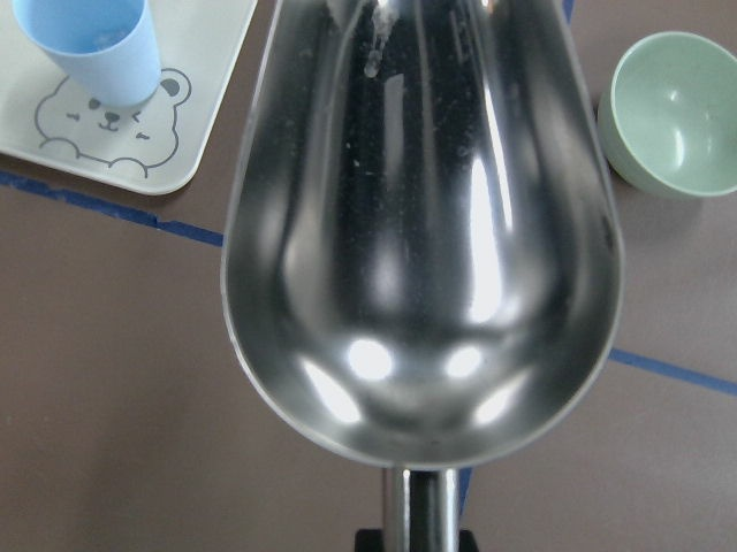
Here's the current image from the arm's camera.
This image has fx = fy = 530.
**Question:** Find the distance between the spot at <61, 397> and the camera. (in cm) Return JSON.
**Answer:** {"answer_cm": 34.4}

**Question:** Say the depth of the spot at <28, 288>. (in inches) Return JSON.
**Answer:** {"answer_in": 13.8}

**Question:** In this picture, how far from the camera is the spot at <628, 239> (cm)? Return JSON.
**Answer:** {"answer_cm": 45.3}

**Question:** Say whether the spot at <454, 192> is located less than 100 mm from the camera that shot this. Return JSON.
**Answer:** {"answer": false}

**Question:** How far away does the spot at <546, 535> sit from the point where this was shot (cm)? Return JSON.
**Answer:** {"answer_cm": 39.9}

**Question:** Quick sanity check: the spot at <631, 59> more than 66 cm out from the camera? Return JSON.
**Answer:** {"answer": false}

